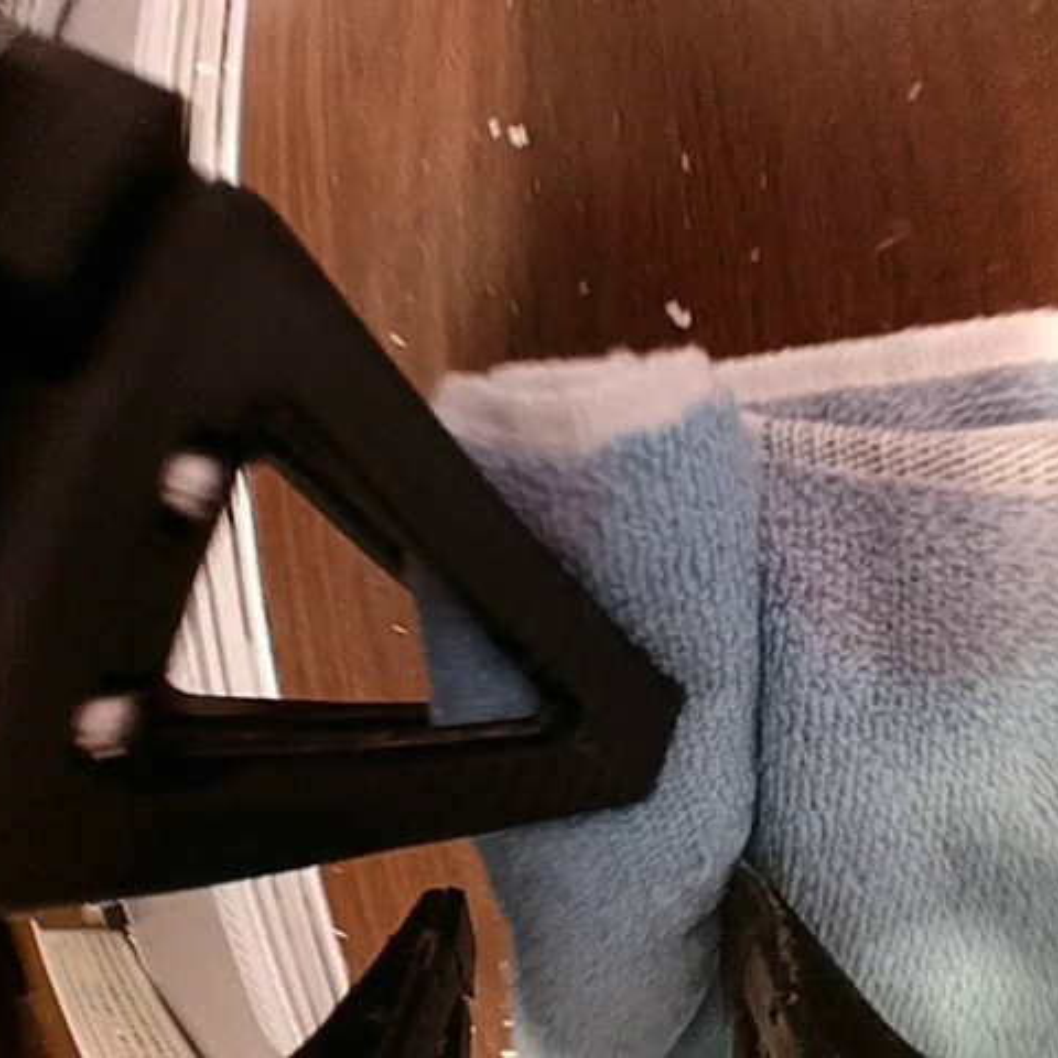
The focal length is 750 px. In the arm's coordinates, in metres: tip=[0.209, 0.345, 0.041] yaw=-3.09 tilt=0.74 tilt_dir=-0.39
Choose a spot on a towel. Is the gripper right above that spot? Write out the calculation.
Towel: at (951, 574)
Spot straight below the gripper: (598, 924)
Error right in the image ≈ 0.036 m
Error up in the image ≈ 0.049 m
Image right, in the arm's axes = (cos(yaw), sin(yaw)) = (cos(-3.09), sin(-3.09)) = (-0.999, -0.052)
Image up, in the arm's axes = (-sin(yaw), cos(yaw)) = (0.052, -0.999)
Move = error right * image right + error up * image up = 0.036 * (-0.999, -0.052) + 0.049 * (0.052, -0.999) = (-0.033, -0.051) m
New position = tip + move = (0.209, 0.345) + (-0.033, -0.051) = (0.176, 0.294) m
Length of the move = sqrt((-0.033)^2 + (-0.051)^2) = 0.061 m
Lined up (within 0.02 m)? 0.061 >= 0.02, so no
